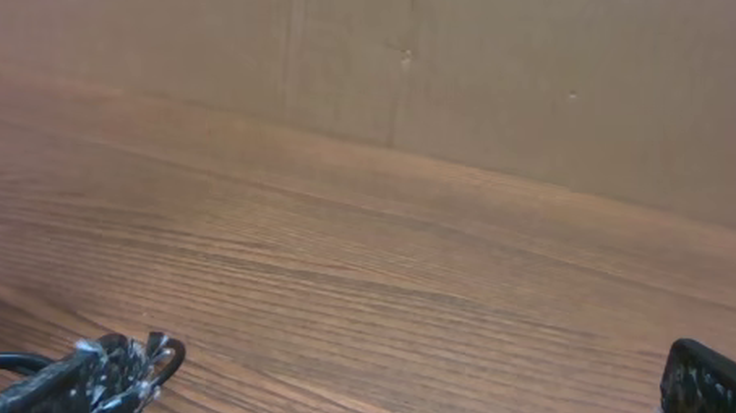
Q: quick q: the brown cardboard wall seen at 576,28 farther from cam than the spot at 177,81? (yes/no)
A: No
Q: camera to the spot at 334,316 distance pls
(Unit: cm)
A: Around 38.0 cm.
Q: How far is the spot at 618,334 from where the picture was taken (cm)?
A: Estimated at 38.8 cm.
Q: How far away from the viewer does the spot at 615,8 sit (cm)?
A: Depth: 50.8 cm.
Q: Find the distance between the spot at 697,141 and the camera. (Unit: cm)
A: The camera is 53.6 cm from the spot at 697,141.
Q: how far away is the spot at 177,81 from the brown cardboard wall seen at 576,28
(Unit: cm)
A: 51.0 cm or so.
